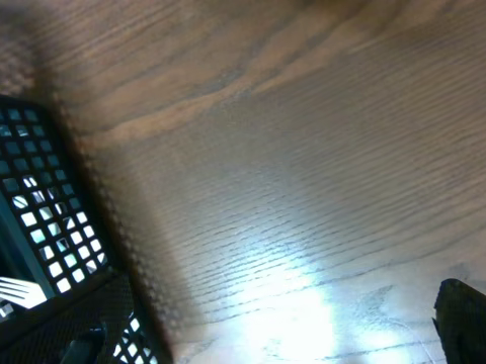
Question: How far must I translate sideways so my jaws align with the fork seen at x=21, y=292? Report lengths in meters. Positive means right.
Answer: -0.22

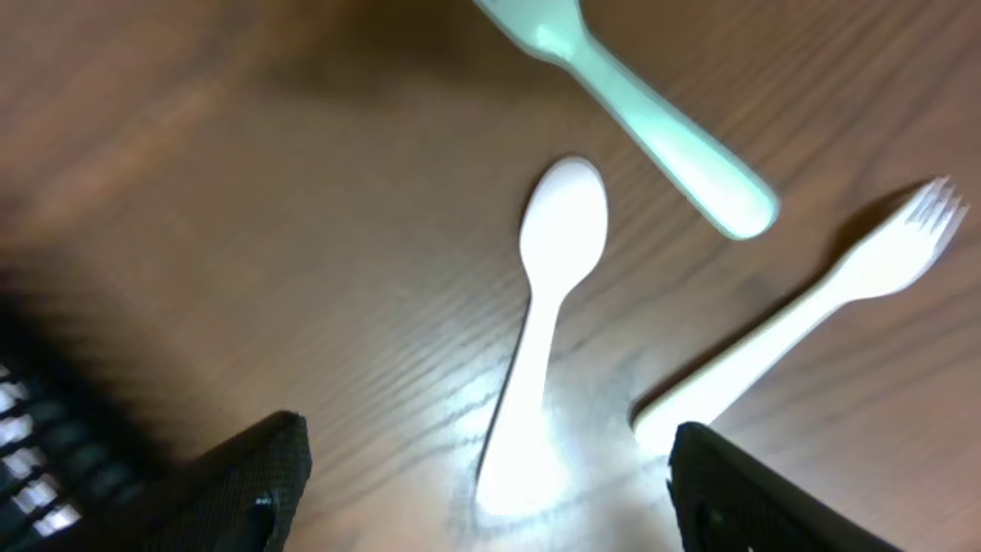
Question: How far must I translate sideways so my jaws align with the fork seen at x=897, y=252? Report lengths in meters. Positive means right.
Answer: 0.17

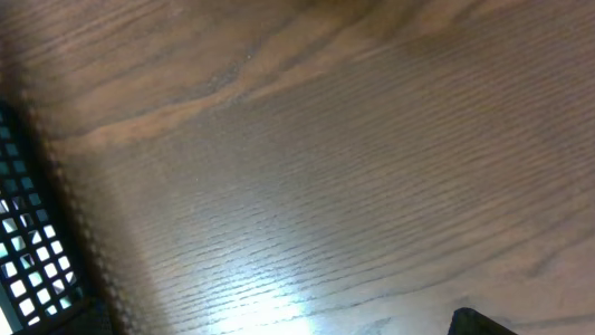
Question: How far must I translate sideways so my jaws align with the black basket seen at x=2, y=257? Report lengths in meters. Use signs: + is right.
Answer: -0.16

